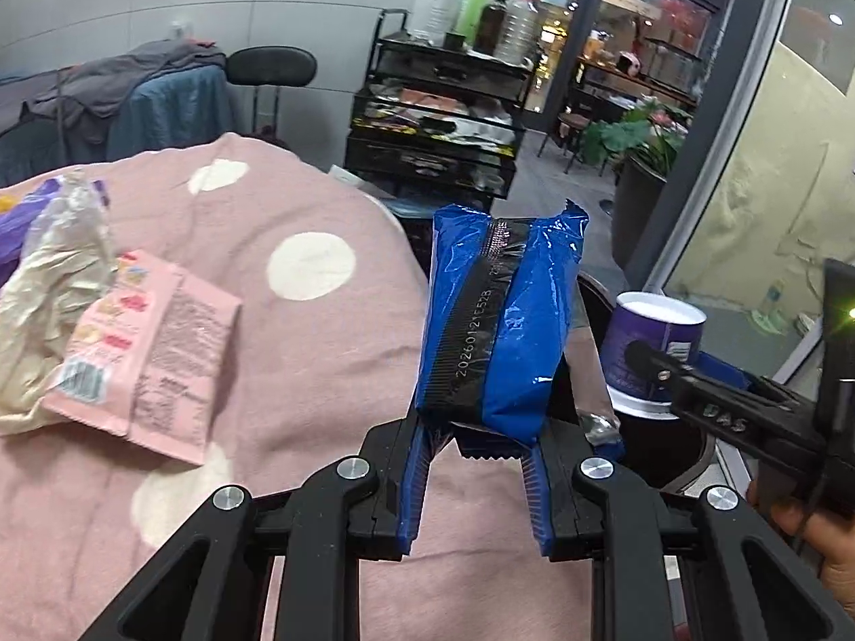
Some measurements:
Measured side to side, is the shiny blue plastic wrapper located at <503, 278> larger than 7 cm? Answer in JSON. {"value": false}
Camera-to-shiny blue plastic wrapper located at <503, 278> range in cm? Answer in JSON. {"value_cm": 11.2}
